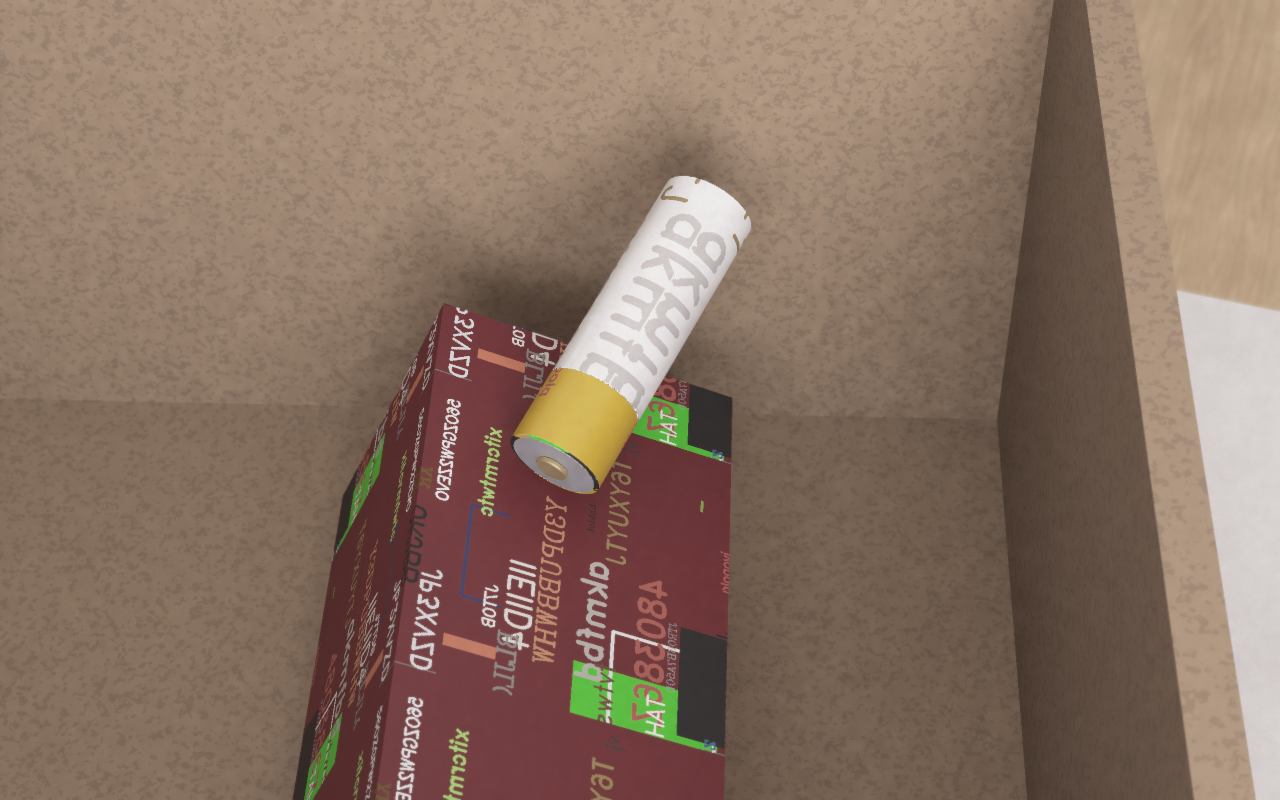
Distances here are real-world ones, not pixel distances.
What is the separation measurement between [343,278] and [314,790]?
0.501 ft

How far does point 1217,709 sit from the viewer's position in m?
0.369

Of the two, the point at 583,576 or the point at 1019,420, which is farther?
the point at 1019,420

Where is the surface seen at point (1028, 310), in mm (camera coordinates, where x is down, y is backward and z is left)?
(-21, -573, -91)

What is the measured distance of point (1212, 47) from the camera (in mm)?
2149

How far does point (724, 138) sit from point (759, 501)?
0.327 feet

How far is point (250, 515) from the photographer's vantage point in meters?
0.618

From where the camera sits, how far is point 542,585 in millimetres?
496

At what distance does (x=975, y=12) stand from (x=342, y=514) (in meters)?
0.187

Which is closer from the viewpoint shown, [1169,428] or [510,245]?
[1169,428]

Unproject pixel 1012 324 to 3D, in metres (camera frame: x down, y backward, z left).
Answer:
(-0.019, -0.606, -0.092)

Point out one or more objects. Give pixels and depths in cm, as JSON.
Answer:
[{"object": "battery", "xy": [631, 335], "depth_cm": 50.7}]

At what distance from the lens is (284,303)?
617 mm

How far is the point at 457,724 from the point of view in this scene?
466mm

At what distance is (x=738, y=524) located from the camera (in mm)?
614

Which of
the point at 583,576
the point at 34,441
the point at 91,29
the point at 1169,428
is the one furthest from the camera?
the point at 34,441

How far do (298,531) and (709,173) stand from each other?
5.45 inches

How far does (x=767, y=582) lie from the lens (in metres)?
0.601
